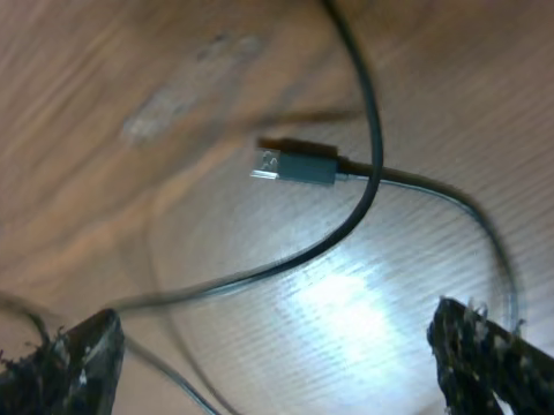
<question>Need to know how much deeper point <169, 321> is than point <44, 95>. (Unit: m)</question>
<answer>I'd say 0.036m.</answer>
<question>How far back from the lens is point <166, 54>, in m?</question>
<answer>Maybe 0.172m.</answer>
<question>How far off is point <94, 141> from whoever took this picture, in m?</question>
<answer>I'd estimate 0.193m.</answer>
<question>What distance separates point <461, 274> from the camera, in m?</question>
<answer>0.184m, roughly.</answer>
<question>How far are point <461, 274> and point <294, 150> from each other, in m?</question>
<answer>0.101m or so.</answer>
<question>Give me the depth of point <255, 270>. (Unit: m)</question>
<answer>Estimated at 0.203m.</answer>
